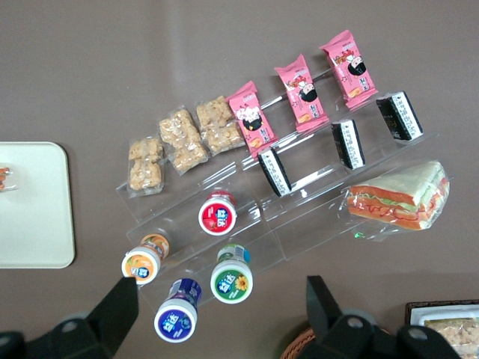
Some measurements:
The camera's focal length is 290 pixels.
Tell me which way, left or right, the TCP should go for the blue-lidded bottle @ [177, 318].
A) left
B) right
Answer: A)
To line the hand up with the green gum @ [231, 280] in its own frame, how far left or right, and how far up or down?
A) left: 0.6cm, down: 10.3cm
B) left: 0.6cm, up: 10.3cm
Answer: A)
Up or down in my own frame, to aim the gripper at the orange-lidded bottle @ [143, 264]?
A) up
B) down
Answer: B)
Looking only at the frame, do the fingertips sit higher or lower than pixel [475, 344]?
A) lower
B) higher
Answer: B)
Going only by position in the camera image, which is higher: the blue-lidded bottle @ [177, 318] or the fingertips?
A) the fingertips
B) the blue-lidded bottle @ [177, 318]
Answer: A)
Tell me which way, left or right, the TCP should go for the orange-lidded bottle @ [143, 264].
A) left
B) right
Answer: A)
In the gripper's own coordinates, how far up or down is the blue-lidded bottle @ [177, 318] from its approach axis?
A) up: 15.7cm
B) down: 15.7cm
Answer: B)
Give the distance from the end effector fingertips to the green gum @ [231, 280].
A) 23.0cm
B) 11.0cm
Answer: A)
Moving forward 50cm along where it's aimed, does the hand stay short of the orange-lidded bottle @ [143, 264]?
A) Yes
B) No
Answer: B)
